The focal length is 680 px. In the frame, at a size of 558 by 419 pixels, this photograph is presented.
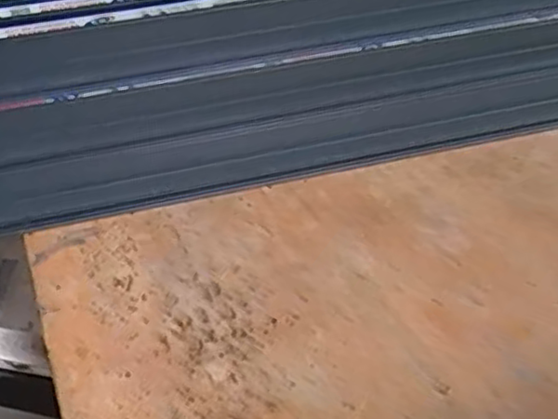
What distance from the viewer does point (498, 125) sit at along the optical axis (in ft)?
2.664

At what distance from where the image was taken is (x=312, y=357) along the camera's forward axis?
1.681ft

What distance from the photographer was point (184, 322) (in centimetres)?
52.4

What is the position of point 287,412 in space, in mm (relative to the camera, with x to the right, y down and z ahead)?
(2, 134, 469)

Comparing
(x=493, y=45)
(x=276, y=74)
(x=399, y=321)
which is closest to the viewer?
(x=399, y=321)

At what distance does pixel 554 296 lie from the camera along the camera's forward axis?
0.594 m

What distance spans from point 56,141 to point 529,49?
19.92 inches

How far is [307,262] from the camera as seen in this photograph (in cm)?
60.3

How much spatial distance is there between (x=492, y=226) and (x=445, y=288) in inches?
4.34

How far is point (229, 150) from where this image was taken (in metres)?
0.684

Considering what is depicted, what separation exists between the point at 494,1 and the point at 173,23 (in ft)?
1.139

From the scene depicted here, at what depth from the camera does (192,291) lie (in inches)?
21.82

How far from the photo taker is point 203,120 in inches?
25.84

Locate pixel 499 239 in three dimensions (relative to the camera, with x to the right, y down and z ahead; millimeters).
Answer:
(179, 25, 653)

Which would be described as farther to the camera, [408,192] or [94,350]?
[408,192]

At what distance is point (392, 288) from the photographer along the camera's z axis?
58.4 centimetres

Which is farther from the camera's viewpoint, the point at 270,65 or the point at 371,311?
the point at 270,65

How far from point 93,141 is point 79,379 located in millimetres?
240

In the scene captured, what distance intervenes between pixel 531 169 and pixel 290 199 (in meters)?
0.243

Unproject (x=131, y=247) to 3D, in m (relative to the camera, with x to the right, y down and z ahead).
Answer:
(-0.133, 0.034, 0.599)

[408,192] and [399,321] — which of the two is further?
[408,192]

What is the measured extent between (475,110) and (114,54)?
39.6 cm

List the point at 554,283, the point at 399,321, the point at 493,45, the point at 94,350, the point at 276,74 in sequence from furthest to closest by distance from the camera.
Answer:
the point at 493,45, the point at 276,74, the point at 554,283, the point at 399,321, the point at 94,350
